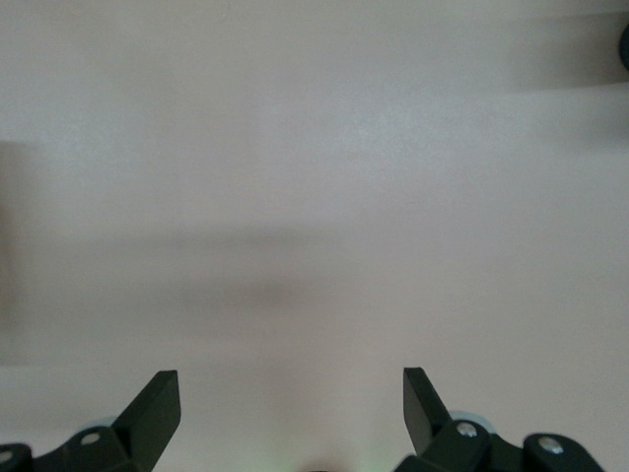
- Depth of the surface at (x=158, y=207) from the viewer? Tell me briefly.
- 62.1 centimeters, roughly.
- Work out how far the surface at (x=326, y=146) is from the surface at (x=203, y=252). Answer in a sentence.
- The distance is about 26.5 centimeters.
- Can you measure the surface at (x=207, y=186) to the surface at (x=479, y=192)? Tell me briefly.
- About 43.2 centimeters apart.
